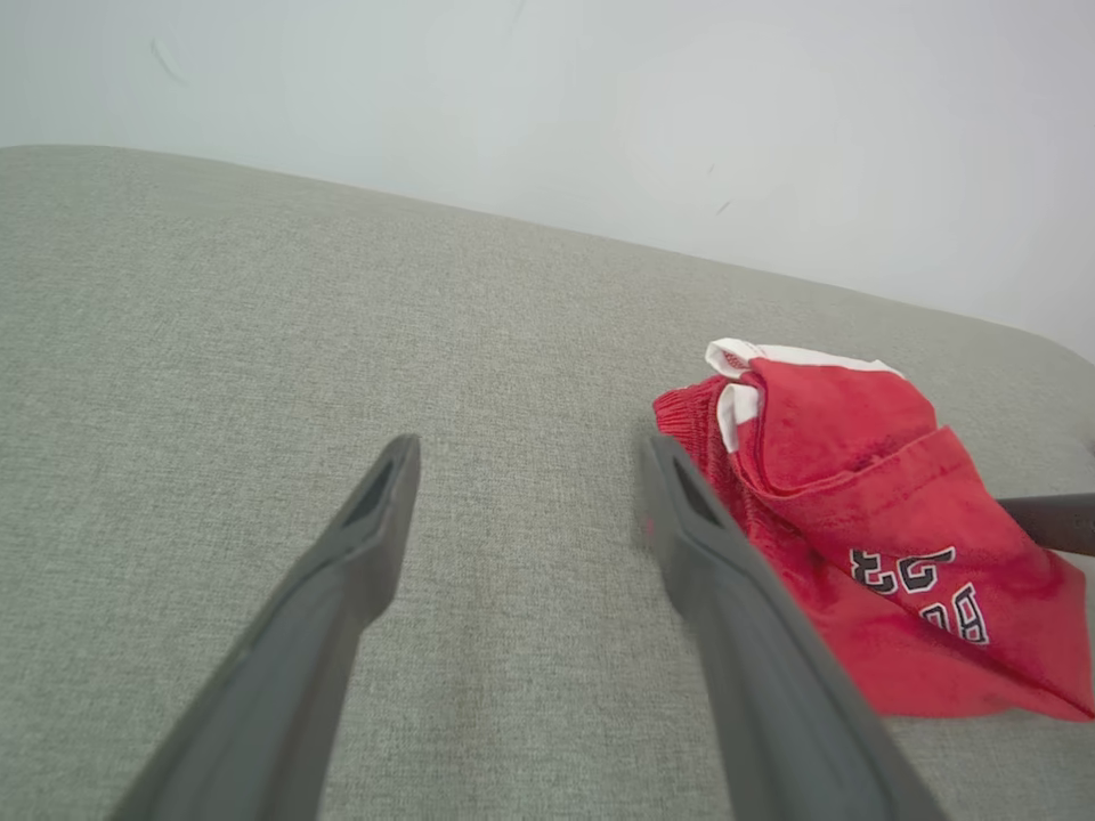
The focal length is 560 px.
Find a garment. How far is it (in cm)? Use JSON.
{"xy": [939, 600], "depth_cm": 20.3}
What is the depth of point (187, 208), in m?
0.330
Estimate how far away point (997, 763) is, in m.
0.197
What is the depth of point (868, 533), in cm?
19.6
